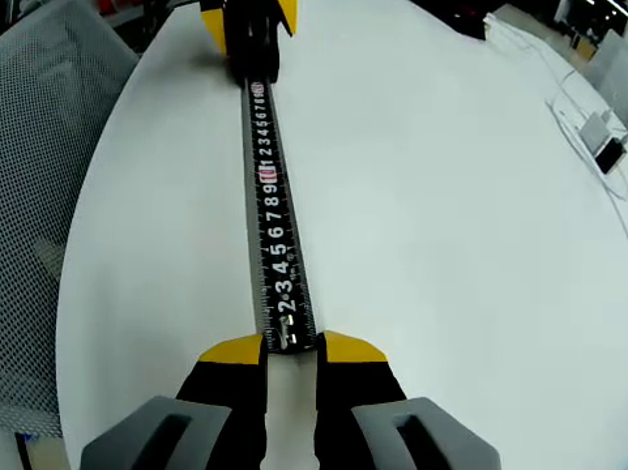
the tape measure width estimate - 2.3 cm
